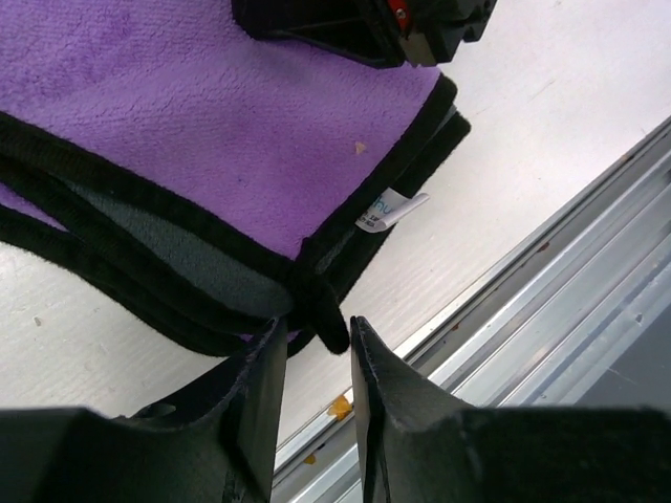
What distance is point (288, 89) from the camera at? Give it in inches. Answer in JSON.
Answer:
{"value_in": 6.4}
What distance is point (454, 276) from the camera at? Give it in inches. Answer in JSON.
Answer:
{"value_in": 8.3}
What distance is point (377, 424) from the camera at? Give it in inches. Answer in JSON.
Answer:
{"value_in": 2.7}
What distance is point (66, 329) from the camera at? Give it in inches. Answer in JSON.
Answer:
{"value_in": 5.9}
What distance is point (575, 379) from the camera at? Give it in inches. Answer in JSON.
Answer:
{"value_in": 9.9}
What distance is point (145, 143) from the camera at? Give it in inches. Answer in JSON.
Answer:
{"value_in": 5.8}
